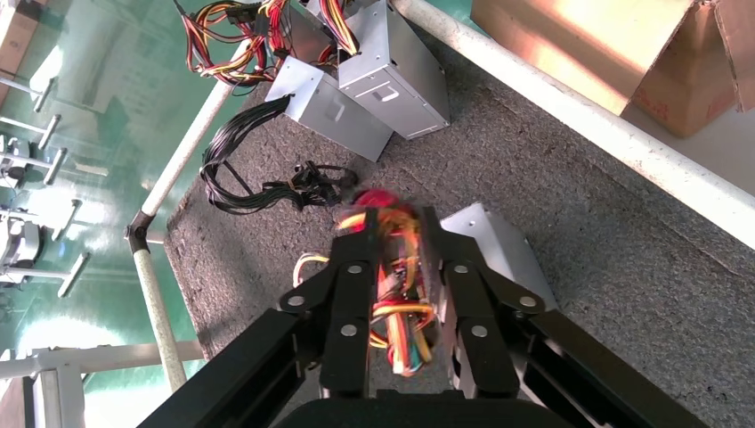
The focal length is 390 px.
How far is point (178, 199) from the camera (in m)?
0.867
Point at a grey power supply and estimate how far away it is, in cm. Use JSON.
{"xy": [392, 78], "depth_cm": 40.6}
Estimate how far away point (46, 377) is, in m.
0.556
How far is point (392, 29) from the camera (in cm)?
40.8
